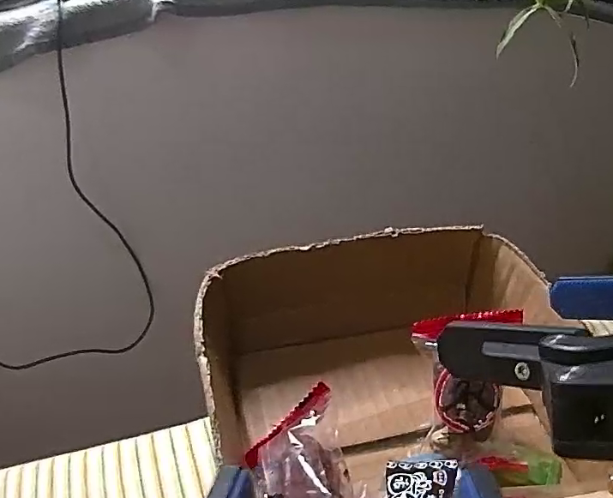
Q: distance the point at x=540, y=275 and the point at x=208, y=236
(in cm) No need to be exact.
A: 38
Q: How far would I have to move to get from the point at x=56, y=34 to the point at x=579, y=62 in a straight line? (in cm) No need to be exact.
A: 59
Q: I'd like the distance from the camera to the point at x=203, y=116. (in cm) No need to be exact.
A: 49
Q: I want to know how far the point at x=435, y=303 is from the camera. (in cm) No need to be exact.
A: 31
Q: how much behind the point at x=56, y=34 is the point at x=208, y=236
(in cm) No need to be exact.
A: 16
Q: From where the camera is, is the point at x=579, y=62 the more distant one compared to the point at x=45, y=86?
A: yes
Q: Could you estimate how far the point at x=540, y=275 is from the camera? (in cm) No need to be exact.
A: 26
